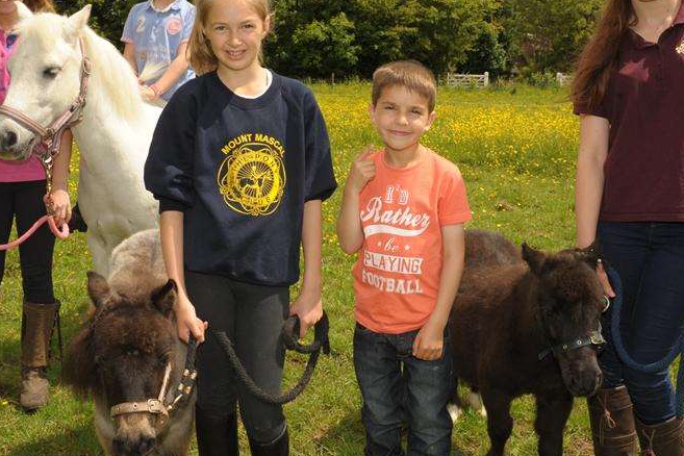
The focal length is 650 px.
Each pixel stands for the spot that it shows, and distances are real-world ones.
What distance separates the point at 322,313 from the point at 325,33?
4520cm

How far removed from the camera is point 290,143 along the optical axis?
2.76m

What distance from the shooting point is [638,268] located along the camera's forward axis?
3135mm

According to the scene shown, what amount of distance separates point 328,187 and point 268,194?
0.32 meters

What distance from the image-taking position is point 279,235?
9.01ft

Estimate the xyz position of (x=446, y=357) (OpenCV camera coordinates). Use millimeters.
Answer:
(517, 644, 3331)

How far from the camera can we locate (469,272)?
4.50 metres

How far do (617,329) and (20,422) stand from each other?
3.68m

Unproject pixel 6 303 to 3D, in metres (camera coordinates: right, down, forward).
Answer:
(-3.27, 0.73, 6.24)

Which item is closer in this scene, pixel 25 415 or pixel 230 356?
pixel 230 356

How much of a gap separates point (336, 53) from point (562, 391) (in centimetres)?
4481

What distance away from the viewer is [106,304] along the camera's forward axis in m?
2.95

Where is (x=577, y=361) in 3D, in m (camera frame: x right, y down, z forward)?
(1.08, 0.61, 3.09)

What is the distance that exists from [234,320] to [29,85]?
6.26ft

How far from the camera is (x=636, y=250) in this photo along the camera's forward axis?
3103 mm

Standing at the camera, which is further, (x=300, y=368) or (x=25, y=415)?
(x=300, y=368)

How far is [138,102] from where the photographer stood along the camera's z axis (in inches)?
165

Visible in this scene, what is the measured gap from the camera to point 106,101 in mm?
4029

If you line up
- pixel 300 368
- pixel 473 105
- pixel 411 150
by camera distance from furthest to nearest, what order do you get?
pixel 473 105, pixel 300 368, pixel 411 150

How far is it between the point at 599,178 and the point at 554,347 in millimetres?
847

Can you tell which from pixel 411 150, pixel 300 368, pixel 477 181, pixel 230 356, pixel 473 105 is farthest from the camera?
pixel 473 105

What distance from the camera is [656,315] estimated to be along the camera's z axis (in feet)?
10.1

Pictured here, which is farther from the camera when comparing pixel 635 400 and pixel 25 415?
pixel 25 415
